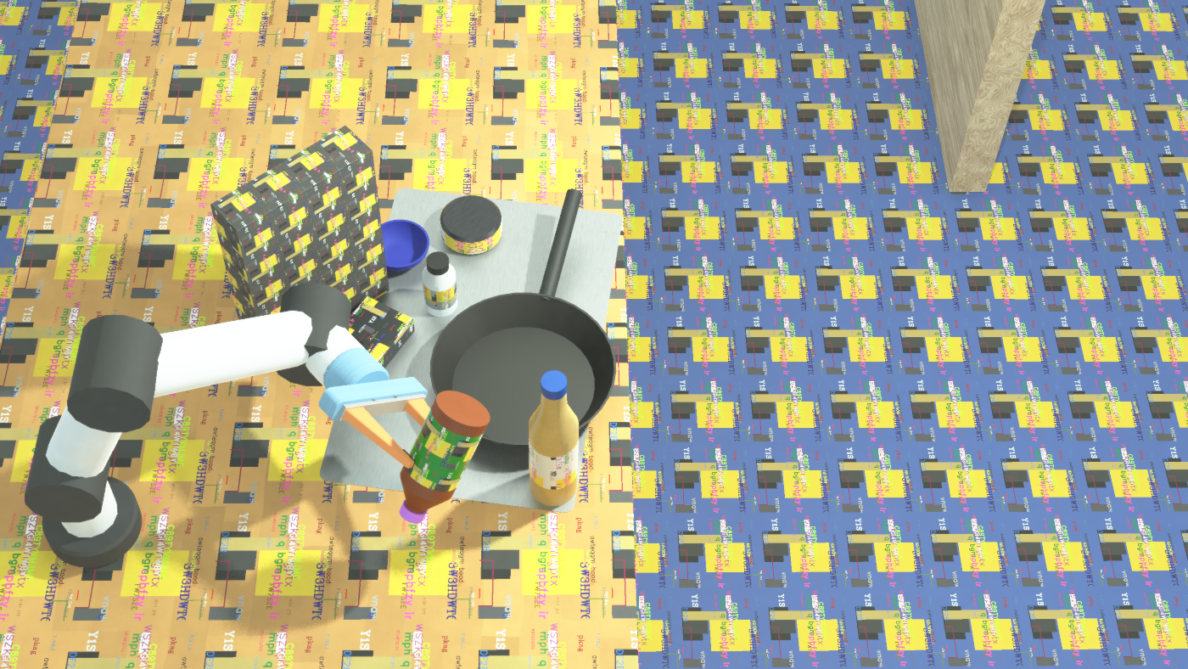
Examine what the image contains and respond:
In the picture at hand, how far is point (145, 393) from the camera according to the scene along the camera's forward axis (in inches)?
71.08

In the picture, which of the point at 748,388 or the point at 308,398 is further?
the point at 748,388

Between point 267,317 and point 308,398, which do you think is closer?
point 267,317

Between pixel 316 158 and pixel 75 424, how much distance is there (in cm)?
44.5

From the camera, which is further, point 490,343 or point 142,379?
point 490,343

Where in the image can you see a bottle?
[553,444]

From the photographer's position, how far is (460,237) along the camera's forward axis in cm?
234.4

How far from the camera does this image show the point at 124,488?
2.099 meters

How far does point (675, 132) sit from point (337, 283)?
66.03 inches

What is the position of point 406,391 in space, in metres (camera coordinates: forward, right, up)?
(2.055, -0.225, -0.069)

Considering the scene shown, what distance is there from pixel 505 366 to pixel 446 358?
0.257ft

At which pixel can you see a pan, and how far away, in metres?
[526,346], 2.276 metres

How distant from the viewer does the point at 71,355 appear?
225.7cm

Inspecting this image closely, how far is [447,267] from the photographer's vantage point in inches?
88.39

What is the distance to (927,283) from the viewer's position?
3.552 metres

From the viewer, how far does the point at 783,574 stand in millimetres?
3144

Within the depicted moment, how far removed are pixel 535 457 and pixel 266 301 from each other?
0.399 m

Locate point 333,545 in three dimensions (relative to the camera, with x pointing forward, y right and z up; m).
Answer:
(2.099, -0.318, -0.258)

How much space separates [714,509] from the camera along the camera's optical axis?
10.568ft
